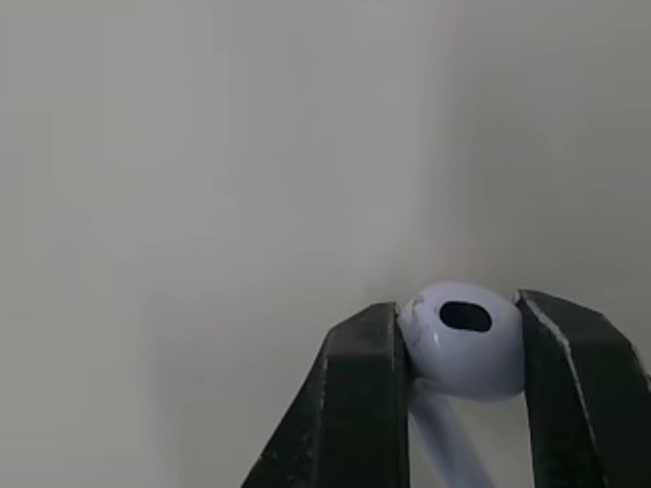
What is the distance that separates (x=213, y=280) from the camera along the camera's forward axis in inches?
4.25

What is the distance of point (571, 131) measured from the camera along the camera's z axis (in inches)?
3.76

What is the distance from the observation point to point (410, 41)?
9.6cm

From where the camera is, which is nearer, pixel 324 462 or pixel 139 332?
pixel 324 462

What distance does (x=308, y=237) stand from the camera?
104mm

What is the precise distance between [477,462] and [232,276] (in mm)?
41

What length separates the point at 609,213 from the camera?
9.7 centimetres

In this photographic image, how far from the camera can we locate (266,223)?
0.10 metres

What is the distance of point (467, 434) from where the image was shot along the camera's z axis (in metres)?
0.10

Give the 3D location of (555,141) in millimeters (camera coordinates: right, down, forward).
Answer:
(29, -13, 96)

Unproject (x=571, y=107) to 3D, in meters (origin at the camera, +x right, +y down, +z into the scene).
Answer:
(0.031, -0.017, 0.095)

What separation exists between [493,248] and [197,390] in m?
0.05

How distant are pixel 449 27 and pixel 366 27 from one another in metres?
0.01

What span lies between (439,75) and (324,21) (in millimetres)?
16

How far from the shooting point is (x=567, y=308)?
8.8cm

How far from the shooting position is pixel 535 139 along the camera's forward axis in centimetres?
9.6

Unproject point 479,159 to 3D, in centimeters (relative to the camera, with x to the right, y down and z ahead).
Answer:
(1.9, -1.1, 9.8)

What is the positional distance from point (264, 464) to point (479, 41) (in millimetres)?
56

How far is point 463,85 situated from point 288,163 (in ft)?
0.08

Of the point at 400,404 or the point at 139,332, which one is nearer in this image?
the point at 400,404
